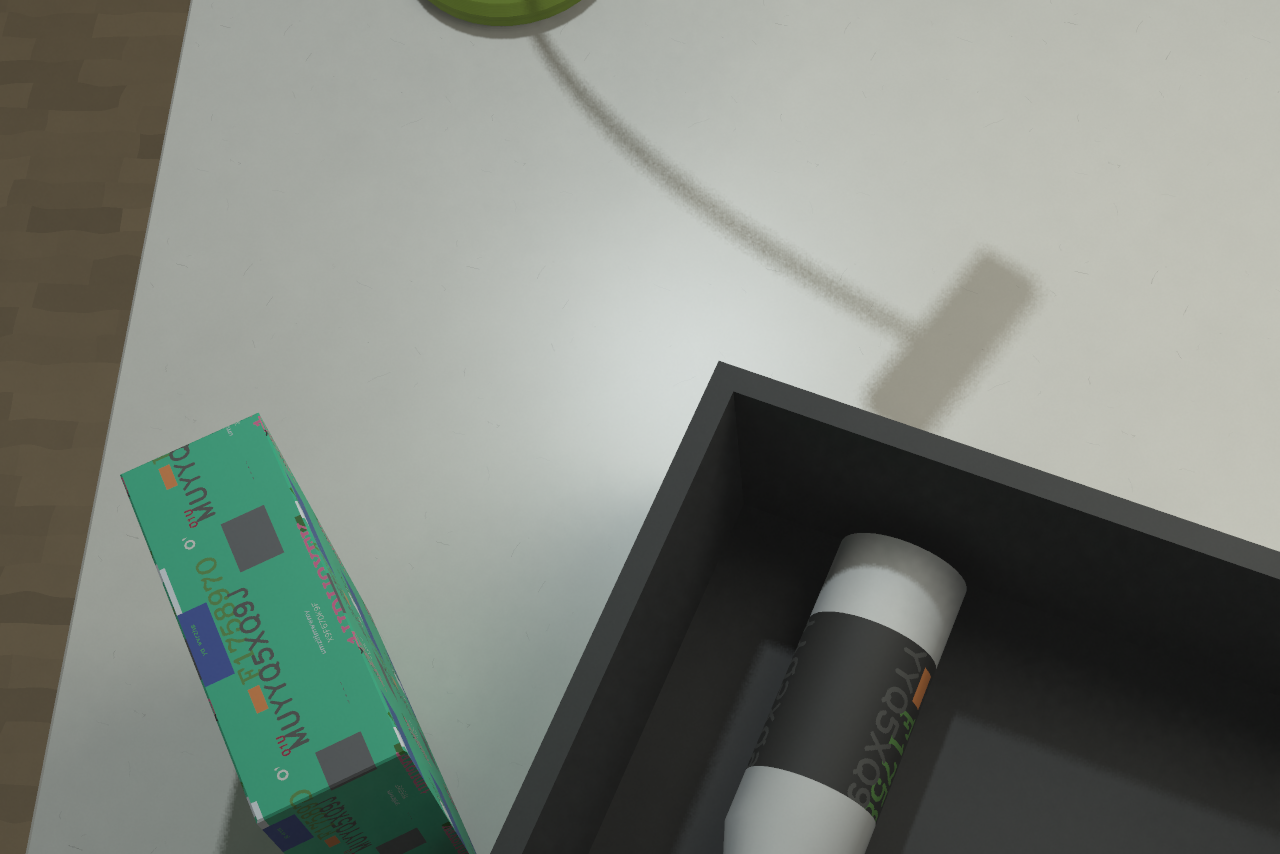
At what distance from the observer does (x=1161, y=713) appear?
35.73 inches

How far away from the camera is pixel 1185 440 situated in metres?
0.97

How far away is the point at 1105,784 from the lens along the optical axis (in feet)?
2.94

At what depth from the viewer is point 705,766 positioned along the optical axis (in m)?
0.91

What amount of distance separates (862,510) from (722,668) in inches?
3.84

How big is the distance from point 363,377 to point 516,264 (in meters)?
0.10

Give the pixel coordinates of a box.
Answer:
(289, 654)

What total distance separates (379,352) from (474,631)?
0.16m

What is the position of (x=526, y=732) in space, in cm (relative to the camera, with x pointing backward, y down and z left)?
(-93.1, 14.0, 5.2)

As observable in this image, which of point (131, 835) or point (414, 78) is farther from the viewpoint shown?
point (414, 78)

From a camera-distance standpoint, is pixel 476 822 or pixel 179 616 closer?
pixel 179 616

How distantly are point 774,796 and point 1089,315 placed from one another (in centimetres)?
30.9

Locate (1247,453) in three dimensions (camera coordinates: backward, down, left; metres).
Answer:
(-0.963, 0.013, -0.288)

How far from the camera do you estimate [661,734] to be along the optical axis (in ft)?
3.03

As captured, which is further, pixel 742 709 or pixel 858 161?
pixel 858 161

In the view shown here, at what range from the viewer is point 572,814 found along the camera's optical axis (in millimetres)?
844

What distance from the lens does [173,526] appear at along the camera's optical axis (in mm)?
753

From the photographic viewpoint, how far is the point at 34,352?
75.42 inches
